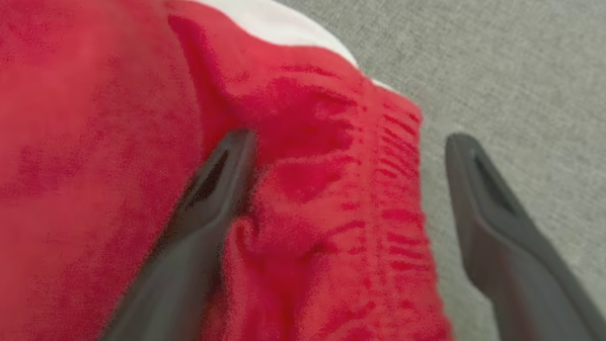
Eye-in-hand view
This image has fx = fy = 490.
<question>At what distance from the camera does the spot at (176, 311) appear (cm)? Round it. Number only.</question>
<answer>7</answer>
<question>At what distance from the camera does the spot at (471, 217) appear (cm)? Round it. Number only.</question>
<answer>8</answer>
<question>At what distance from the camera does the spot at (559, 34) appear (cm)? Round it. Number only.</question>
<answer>16</answer>
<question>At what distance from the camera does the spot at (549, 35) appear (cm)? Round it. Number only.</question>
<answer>16</answer>
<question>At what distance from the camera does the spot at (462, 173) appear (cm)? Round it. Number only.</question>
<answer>9</answer>
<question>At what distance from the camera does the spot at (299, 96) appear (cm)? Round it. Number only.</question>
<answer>10</answer>
